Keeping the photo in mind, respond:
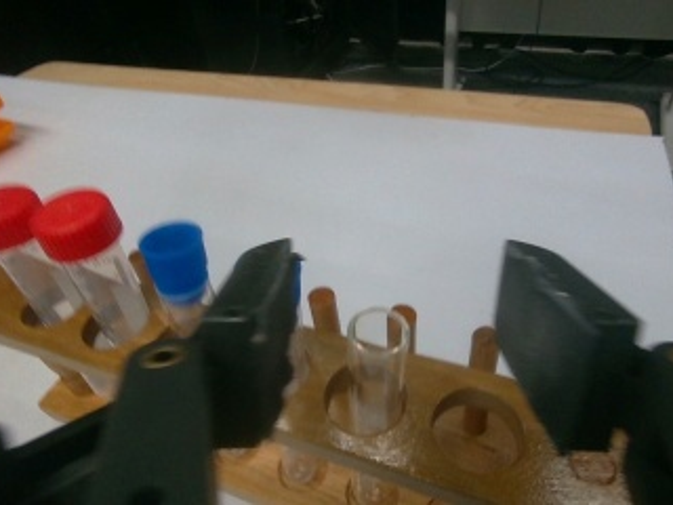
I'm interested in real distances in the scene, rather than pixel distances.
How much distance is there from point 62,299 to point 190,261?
2.60 inches

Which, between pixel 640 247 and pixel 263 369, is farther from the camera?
pixel 640 247

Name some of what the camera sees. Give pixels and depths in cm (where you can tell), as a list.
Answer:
- open tube (375,369): 11.4 cm
- wooden rack (19,306)

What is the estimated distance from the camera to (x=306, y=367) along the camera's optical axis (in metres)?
0.133

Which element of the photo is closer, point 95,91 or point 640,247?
point 640,247

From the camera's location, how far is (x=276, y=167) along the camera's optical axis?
1.226 ft

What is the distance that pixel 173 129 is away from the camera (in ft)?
1.452

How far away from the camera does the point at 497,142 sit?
36.5 cm

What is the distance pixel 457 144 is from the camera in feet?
1.207

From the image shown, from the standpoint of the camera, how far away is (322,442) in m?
0.117

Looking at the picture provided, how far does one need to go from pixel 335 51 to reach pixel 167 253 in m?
2.127

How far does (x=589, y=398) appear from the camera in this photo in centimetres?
6.9

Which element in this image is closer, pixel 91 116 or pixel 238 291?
pixel 238 291

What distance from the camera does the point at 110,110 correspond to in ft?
1.609

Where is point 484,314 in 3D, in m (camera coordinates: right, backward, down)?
(0.080, -0.244, 0.034)

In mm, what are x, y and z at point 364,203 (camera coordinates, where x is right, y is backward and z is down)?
(21, -327, -35)

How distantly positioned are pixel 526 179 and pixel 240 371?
0.987ft

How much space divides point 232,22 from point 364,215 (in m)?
1.437
